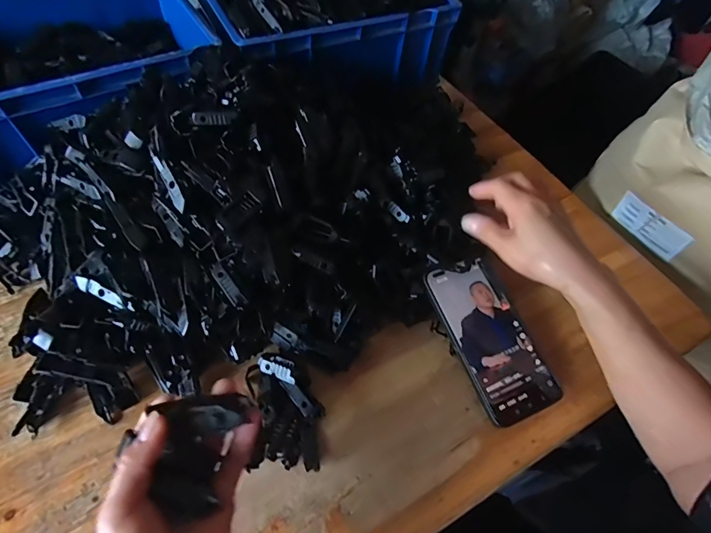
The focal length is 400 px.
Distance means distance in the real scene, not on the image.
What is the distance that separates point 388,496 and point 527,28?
124.0 cm

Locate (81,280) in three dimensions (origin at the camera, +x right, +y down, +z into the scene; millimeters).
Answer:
(-247, 13, 367)

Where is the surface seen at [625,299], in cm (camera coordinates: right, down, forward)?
(22.2, 2.7, 32.5)

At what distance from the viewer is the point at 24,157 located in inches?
18.28

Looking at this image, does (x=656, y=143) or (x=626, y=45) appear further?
(x=626, y=45)

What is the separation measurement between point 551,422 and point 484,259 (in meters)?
0.17

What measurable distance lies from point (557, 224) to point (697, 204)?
9.56 inches

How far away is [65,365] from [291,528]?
0.23 m

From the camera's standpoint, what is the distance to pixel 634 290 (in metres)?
0.49

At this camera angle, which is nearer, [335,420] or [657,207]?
[335,420]

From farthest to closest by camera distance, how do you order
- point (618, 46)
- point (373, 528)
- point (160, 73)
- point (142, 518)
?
point (618, 46) → point (160, 73) → point (373, 528) → point (142, 518)

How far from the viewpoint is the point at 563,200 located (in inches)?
21.52

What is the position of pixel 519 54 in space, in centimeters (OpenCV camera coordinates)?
(47.7, -61.3, 115.2)

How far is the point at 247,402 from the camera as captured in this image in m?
0.36

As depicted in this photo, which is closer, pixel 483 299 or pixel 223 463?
pixel 223 463

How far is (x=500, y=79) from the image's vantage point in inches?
46.23

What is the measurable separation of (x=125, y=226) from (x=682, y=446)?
0.52 meters

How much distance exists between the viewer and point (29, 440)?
1.143 feet

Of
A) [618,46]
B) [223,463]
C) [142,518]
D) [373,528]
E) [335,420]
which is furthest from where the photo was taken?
[618,46]

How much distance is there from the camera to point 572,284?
32.4cm

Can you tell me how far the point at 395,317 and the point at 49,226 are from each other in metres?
0.36

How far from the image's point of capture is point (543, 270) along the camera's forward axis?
0.34m

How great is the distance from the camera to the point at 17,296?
425mm
